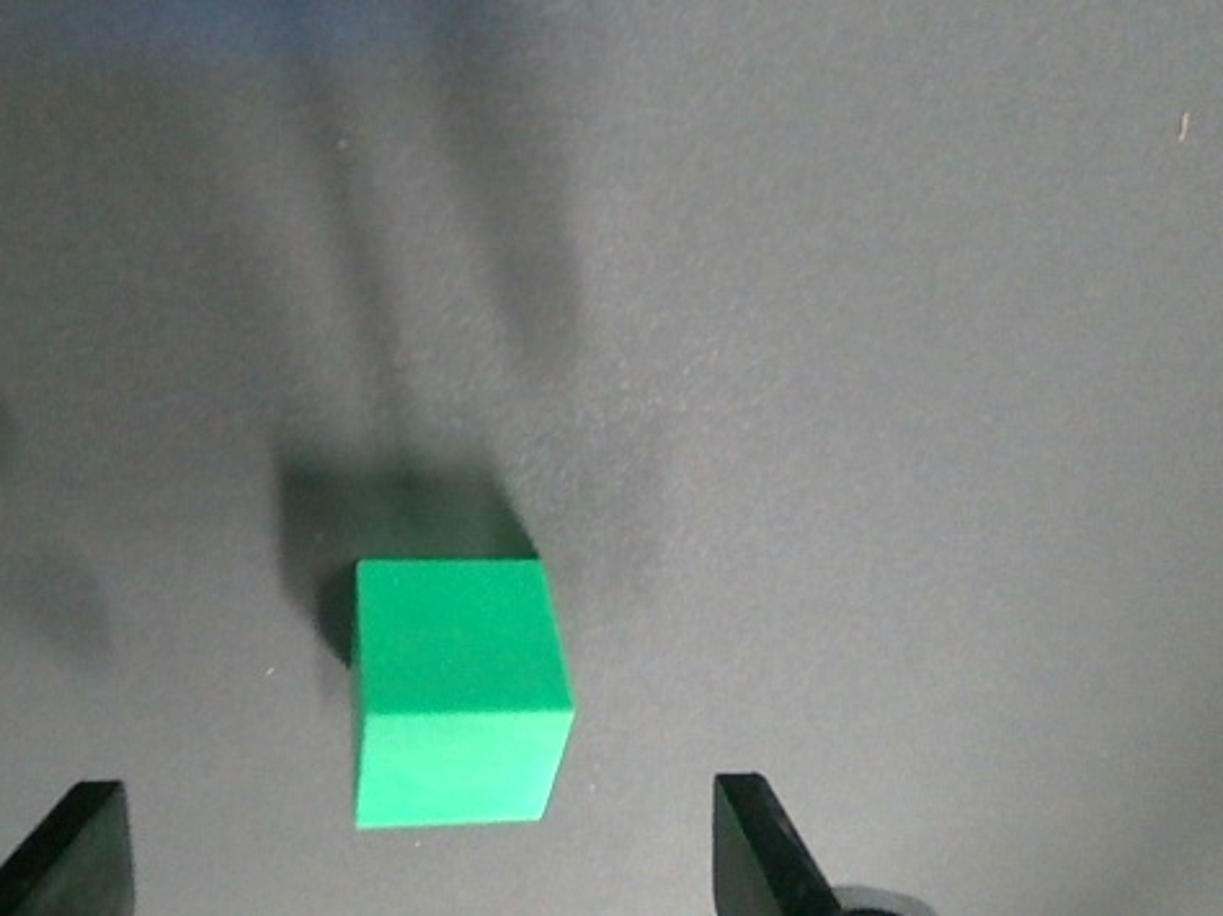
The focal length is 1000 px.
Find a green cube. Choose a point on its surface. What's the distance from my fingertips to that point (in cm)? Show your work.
Where the fingertips would meet: at (425, 843), depth ≈ 16.4 cm
Green cube: at (465, 692), depth ≈ 16.5 cm
Forward = object depth - fingertip depth = 16.5 - 16.4 = 0.1 cm
Right of the fingertips ≈ 0.7 cm
Down from the fingertips ≈ -2.5 cm
Distance = sqrt(forward^2 + right^2 + down^2) = sqrt(0.1^2 + 0.7^2 + (-2.5)^2) = 2.6 cm
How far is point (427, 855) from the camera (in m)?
0.257
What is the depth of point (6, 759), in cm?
20.8
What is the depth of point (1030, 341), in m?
0.168
